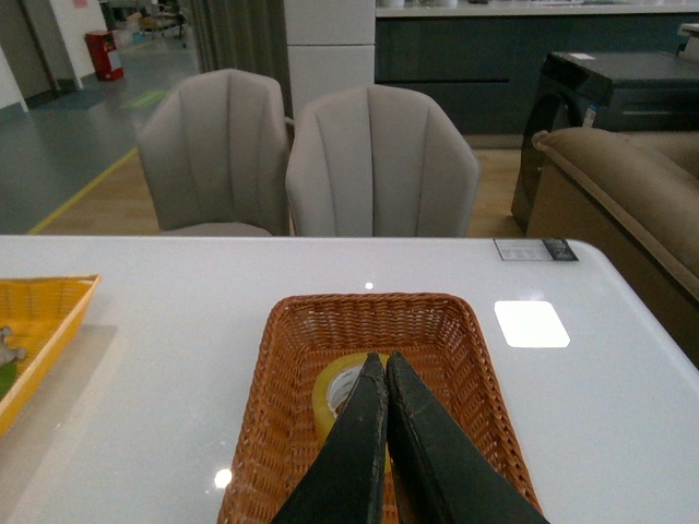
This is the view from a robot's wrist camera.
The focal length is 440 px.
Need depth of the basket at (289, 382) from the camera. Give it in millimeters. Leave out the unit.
484
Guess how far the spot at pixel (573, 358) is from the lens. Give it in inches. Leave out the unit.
22.1
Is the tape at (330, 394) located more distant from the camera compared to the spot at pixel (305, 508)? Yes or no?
Yes.
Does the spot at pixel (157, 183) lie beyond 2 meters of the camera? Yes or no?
No.
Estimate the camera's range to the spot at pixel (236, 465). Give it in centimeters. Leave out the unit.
36.0
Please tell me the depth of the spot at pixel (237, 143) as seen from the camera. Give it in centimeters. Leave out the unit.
134.7
